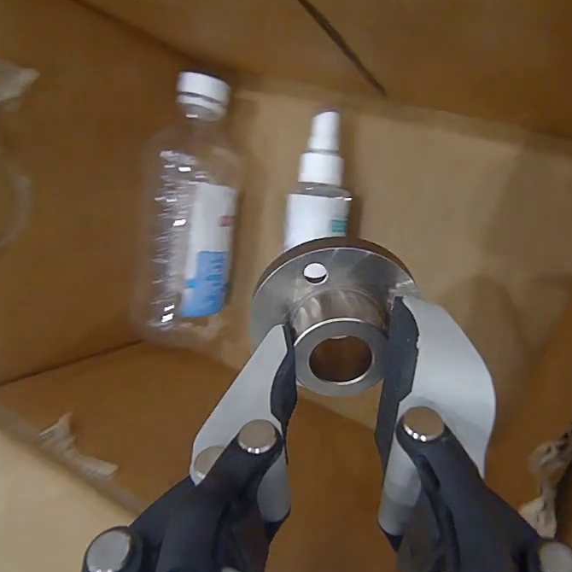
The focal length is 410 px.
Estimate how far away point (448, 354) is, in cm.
10.1
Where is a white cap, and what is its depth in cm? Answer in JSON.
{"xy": [323, 167], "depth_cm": 24.9}
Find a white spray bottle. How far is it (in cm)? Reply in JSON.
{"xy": [319, 205], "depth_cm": 24.9}
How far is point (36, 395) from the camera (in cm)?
23.9
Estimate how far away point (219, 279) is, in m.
0.290
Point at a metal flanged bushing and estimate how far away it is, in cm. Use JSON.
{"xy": [335, 289], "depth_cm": 13.4}
